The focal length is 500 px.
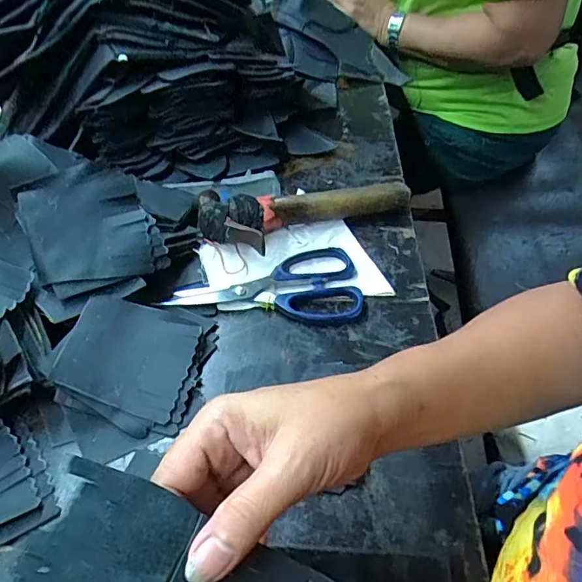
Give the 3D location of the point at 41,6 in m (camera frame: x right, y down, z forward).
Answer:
(-0.257, -0.293, 0.516)

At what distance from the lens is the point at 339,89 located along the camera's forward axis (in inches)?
27.98

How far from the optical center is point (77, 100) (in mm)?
550

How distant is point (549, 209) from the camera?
85.6 centimetres

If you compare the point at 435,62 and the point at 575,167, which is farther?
the point at 575,167

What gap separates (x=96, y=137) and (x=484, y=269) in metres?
0.587

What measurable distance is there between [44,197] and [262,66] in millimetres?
308

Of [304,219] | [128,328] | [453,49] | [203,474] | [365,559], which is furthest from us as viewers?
[453,49]

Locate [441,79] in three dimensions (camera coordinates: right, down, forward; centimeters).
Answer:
(25.2, -35.5, 84.0)

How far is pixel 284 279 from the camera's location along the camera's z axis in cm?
47.0

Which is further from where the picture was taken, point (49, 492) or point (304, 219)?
point (304, 219)

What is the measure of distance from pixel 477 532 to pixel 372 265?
246mm

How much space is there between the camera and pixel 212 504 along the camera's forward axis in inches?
10.01

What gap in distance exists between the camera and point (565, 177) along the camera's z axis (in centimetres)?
90.5

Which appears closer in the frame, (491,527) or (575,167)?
(491,527)

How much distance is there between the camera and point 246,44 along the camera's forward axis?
24.32 inches

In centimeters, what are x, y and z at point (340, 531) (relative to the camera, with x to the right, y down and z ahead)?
(3.3, 16.1, 33.5)

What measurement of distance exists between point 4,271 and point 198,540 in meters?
0.300

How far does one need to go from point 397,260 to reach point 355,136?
22.3 centimetres

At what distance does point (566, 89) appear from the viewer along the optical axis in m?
0.842

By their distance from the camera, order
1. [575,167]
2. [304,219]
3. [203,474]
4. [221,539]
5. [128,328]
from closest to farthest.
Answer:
[221,539], [203,474], [128,328], [304,219], [575,167]

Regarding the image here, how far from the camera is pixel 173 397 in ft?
1.289

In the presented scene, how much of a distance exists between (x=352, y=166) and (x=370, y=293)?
202 millimetres
